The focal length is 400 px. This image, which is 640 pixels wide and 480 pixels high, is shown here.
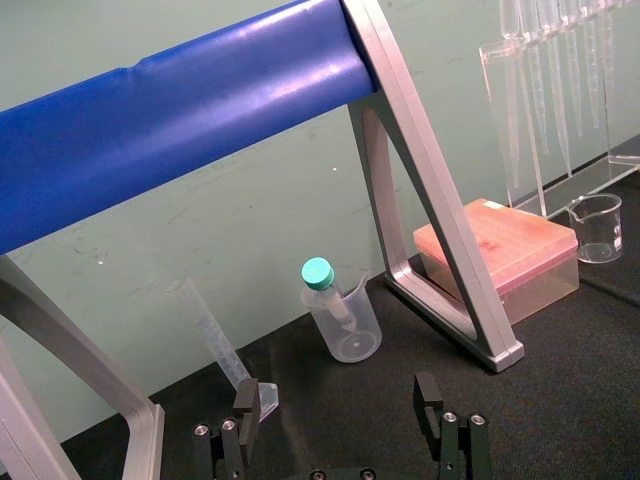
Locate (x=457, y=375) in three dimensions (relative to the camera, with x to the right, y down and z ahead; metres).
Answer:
(0.096, 0.097, 0.284)

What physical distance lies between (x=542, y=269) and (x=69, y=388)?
765mm

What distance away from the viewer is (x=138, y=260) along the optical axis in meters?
0.648

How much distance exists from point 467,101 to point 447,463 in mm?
711

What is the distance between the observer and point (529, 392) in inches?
9.74

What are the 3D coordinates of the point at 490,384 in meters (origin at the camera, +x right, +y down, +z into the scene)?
(0.112, 0.097, 0.264)

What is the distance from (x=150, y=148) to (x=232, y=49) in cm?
7.9

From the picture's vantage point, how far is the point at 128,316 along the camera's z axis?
0.677 meters

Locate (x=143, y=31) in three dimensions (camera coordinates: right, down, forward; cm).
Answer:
(-25.0, -29.1, 54.6)

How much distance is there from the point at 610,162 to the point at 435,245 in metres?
0.171

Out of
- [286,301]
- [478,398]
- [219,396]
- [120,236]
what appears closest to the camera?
[478,398]

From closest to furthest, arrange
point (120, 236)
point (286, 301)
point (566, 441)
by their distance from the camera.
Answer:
point (566, 441)
point (120, 236)
point (286, 301)

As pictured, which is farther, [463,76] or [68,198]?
[463,76]

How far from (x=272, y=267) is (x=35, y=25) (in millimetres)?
483

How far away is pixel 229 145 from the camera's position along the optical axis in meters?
0.250

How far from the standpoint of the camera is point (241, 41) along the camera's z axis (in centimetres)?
24.3

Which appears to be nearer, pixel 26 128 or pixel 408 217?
pixel 26 128

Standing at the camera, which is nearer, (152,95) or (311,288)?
(152,95)

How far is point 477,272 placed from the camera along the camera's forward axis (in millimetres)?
253

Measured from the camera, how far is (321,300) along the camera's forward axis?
0.996 ft

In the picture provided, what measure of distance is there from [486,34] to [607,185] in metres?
0.459

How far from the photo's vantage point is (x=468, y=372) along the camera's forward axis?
0.281m

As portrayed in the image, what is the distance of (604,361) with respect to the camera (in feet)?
0.796
